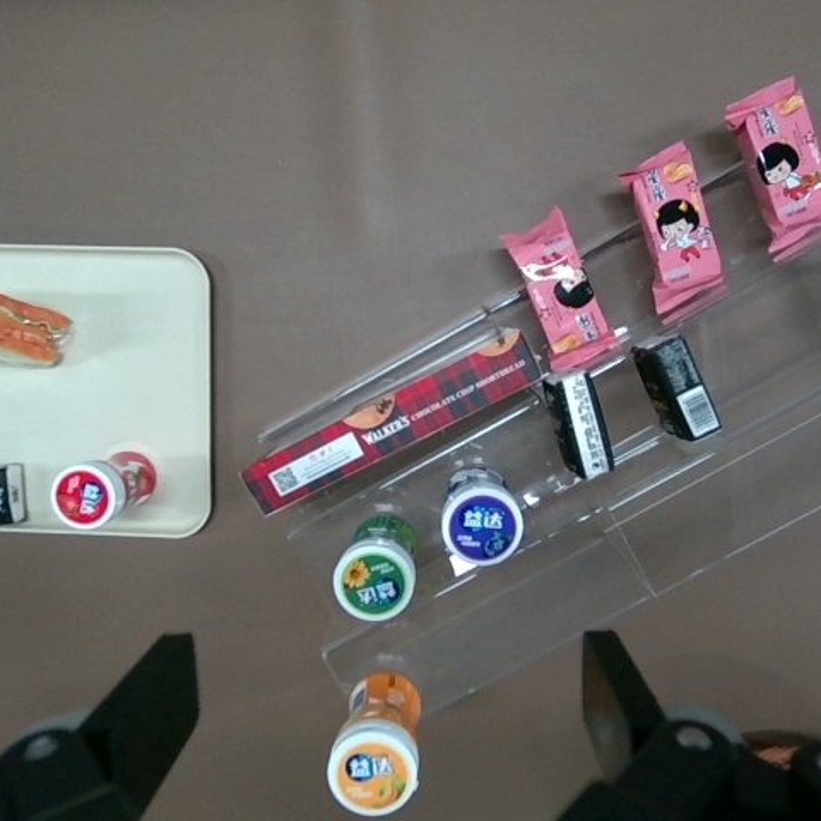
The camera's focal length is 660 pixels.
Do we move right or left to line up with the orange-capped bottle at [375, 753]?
left
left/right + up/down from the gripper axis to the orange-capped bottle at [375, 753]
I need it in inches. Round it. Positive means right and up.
-1, -7
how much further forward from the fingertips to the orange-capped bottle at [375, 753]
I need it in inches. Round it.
8
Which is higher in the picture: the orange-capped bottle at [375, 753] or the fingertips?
the fingertips
